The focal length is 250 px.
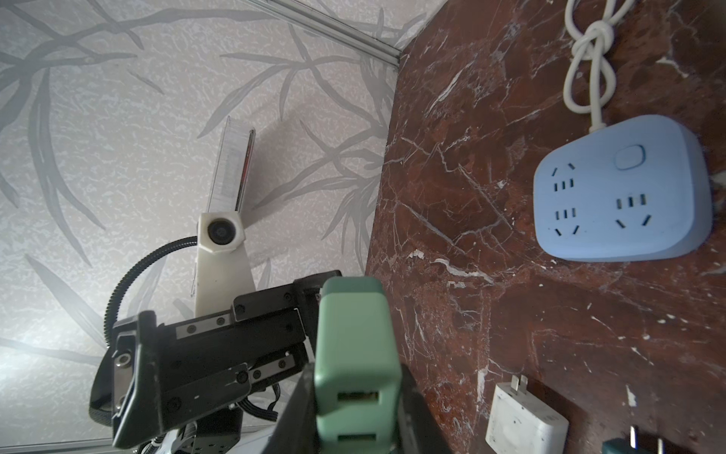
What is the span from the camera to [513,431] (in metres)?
0.24

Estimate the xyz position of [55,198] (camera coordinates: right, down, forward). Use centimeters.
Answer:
(-61.5, -6.1, 52.5)

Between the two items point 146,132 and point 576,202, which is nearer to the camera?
point 576,202

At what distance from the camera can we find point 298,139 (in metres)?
0.68

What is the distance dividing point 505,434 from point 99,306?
779 millimetres

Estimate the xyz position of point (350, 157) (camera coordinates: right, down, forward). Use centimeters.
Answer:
(-0.9, -19.1, 73.1)

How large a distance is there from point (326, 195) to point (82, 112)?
1.767 feet

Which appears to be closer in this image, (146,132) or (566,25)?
(566,25)

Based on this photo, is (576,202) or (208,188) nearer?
(576,202)

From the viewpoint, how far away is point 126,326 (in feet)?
0.44

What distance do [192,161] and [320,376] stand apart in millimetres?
677

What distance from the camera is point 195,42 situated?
1.932 feet

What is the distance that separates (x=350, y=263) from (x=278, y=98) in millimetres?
462

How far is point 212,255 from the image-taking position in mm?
213

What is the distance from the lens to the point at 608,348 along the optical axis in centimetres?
20.7

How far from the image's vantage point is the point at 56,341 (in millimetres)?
543

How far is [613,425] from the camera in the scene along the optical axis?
7.78 inches

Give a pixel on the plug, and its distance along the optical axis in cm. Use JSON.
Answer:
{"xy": [356, 341], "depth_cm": 8.1}
